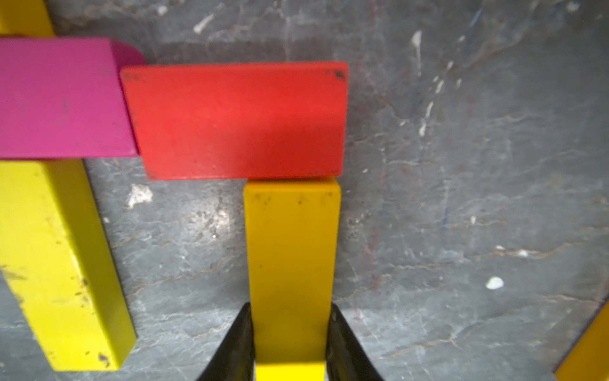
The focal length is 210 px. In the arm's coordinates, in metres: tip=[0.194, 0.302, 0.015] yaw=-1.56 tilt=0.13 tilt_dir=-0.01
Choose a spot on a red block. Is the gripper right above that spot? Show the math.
Red block: at (252, 121)
Spot straight below the gripper: (298, 312)
Error right in the image: about -0.012 m
Error up in the image: about 0.076 m
Image right, in the arm's axes = (cos(yaw), sin(yaw)) = (cos(-1.56), sin(-1.56)) = (0.011, -1.000)
Image up, in the arm's axes = (-sin(yaw), cos(yaw)) = (1.000, 0.011)
Move = error right * image right + error up * image up = -0.012 * (0.011, -1.000) + 0.076 * (1.000, 0.011) = (0.076, 0.013) m
Target = tip + move = (0.194, 0.302) + (0.076, 0.013) = (0.270, 0.315) m
Length of the move = sqrt(0.076^2 + 0.013^2) = 0.077 m
Lined up (within 0.02 m)? 0.077 >= 0.02, so no
